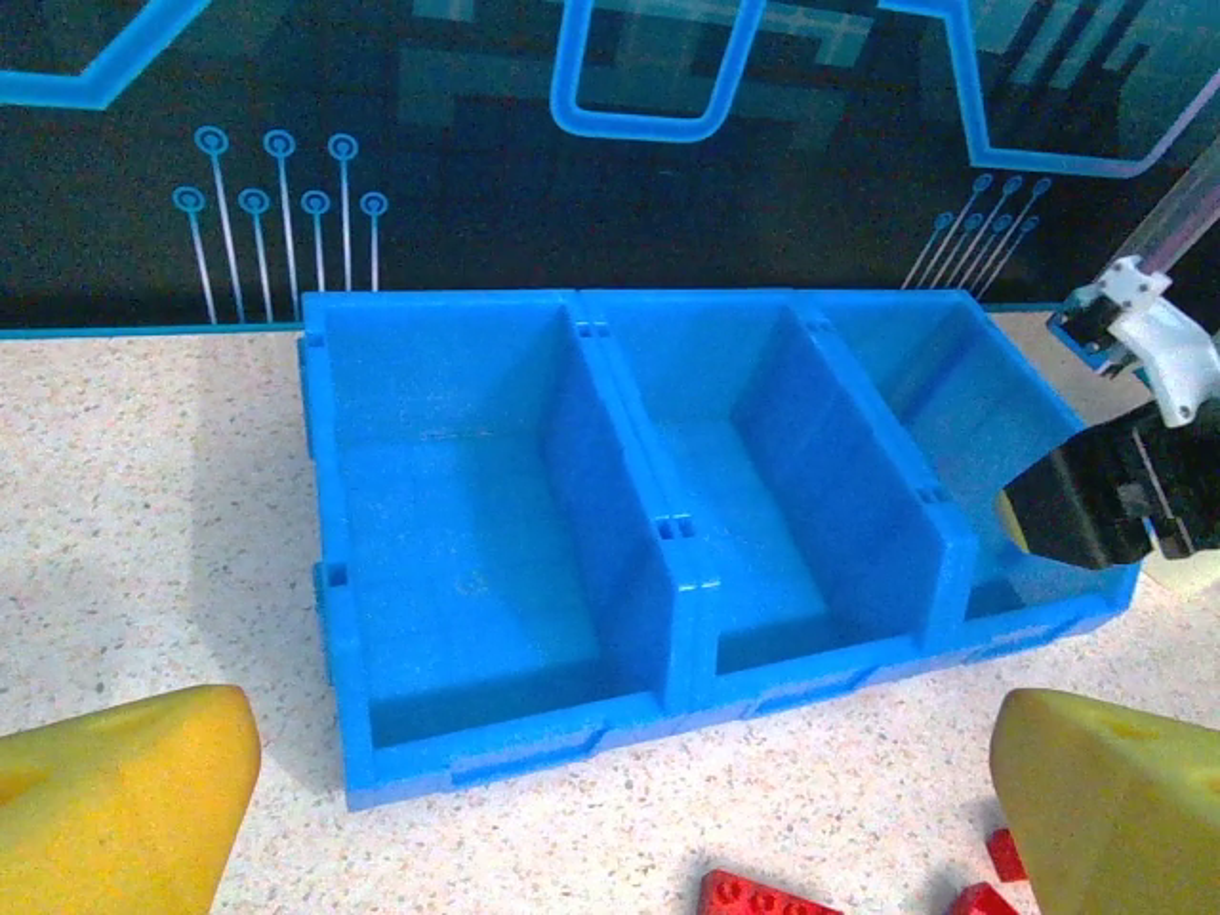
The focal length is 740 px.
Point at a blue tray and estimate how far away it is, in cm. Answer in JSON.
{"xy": [624, 515], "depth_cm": 36.9}
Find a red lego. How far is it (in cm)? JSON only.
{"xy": [997, 847], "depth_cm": 38.6}
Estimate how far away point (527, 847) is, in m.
0.344
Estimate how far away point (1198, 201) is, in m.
0.723
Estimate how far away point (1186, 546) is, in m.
0.311
